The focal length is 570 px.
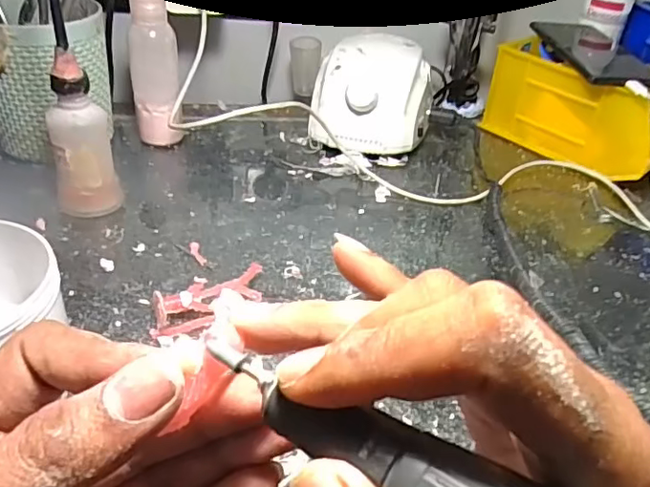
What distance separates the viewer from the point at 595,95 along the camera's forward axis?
492 millimetres

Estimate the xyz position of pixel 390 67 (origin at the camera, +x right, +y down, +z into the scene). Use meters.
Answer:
(0.059, -0.159, 0.509)

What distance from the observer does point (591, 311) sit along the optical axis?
0.371 metres

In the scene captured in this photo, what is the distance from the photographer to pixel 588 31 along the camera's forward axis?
2.005ft

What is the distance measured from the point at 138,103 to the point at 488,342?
0.448 meters

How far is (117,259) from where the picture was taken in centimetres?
37.5

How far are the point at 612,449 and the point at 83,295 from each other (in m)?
0.311

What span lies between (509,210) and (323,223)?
0.523 ft

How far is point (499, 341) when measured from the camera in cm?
10.3

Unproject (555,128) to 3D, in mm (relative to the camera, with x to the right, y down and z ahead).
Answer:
(223, -111, 536)

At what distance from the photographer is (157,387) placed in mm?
136

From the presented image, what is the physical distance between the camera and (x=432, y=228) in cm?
43.6

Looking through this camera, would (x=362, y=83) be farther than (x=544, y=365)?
Yes

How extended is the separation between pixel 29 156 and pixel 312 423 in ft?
1.375

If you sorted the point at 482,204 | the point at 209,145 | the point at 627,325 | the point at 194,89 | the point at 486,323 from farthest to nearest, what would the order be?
the point at 194,89
the point at 209,145
the point at 482,204
the point at 627,325
the point at 486,323

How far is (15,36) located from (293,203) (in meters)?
0.219

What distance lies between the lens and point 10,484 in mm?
124

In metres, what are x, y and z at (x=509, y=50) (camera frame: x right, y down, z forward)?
(0.180, -0.188, 0.540)

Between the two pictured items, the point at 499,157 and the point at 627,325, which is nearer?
the point at 627,325

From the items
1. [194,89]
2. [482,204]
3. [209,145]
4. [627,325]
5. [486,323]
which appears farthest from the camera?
[194,89]

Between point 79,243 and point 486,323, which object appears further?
point 79,243

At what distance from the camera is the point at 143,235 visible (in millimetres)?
402

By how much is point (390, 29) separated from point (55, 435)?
1.798 feet
